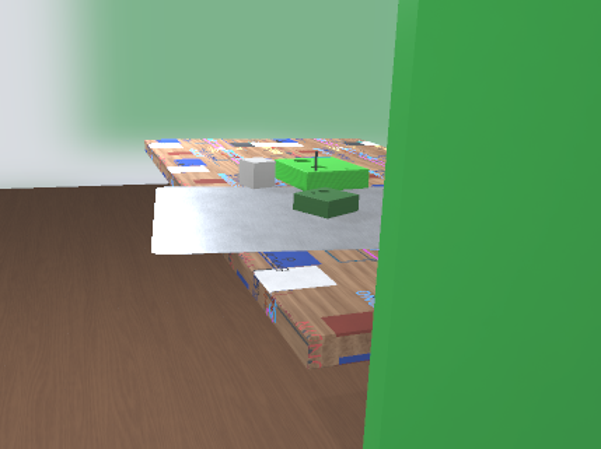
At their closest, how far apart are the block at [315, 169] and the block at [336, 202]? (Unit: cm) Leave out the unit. 7
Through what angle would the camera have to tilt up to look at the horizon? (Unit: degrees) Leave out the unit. 16
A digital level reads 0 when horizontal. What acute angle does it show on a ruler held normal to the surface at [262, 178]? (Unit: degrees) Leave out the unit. 0
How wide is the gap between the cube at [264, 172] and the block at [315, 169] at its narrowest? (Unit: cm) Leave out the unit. 3
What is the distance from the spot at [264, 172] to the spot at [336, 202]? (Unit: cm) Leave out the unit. 21
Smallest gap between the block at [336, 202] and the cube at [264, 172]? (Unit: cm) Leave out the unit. 13
